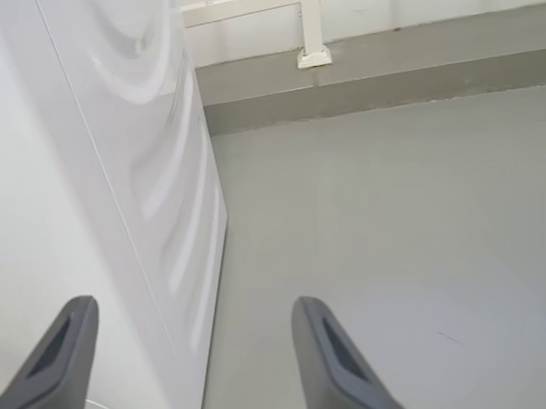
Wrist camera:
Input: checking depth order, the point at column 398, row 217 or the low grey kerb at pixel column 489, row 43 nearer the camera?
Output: the point at column 398, row 217
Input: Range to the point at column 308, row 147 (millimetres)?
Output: 924 mm
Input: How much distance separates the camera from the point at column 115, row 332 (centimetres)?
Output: 34 cm
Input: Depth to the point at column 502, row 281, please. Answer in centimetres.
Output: 59 cm
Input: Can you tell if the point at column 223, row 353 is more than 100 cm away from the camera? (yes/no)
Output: no
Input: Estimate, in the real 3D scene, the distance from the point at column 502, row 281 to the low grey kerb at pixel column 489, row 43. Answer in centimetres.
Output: 58 cm
